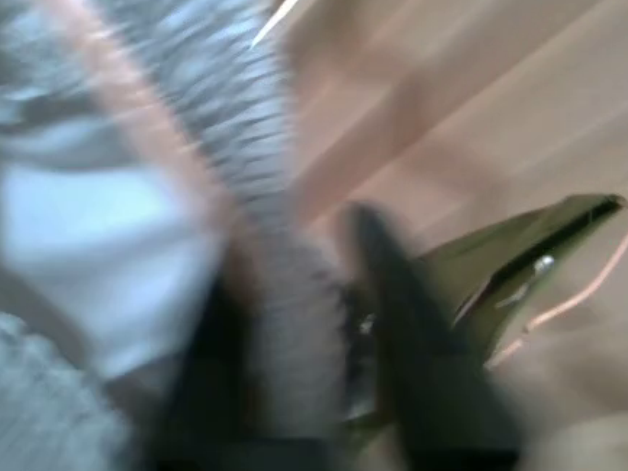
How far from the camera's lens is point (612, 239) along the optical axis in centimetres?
58.4

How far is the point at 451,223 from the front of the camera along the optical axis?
2.291 ft

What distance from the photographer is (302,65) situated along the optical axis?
68.4cm

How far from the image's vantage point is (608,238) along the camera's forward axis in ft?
1.942

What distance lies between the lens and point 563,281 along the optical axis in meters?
0.634
